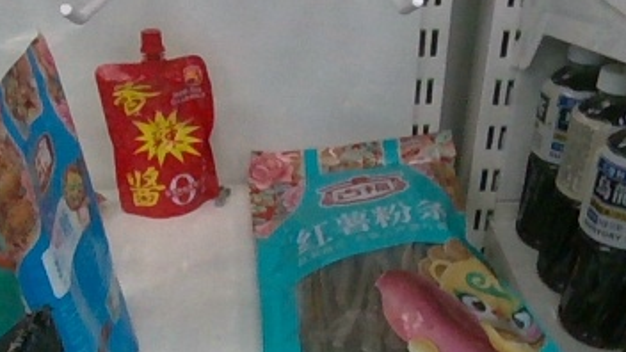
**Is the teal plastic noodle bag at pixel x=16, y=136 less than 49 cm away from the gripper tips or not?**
Yes

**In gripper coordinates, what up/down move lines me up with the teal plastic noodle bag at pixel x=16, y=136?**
10.8 cm down

